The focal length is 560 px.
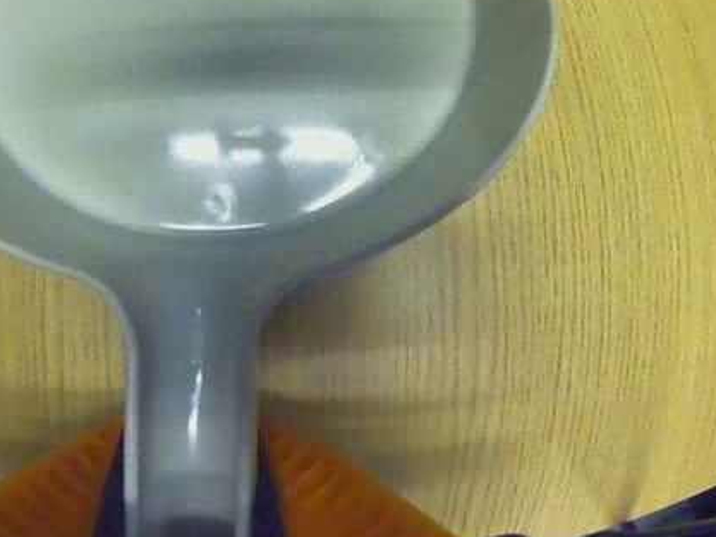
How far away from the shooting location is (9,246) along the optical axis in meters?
0.109

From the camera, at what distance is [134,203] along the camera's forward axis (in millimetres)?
141

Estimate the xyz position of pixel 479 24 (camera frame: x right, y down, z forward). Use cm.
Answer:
(4.2, -8.1, 15.2)

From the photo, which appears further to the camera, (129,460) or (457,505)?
(457,505)

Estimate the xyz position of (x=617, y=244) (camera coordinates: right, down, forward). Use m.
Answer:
(0.089, -0.006, 0.172)

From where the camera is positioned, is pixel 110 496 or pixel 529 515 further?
pixel 529 515

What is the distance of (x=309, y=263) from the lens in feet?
0.415

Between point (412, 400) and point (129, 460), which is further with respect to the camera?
point (412, 400)

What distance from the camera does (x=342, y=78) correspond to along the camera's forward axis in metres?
0.149

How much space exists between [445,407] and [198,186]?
0.105 meters

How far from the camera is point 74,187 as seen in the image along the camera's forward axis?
0.453 ft

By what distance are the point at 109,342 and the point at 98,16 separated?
0.115 m

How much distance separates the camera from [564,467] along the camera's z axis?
171 mm

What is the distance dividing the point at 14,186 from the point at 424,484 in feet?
0.528

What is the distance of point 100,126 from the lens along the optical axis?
14.0cm

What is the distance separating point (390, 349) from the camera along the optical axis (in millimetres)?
162

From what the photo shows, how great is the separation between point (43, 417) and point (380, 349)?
0.107 metres

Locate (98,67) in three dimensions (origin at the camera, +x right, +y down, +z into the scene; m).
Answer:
(-0.074, -0.067, 0.138)

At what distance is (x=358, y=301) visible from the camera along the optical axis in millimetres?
160

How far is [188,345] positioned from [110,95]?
8.7cm

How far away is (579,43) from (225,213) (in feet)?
0.457
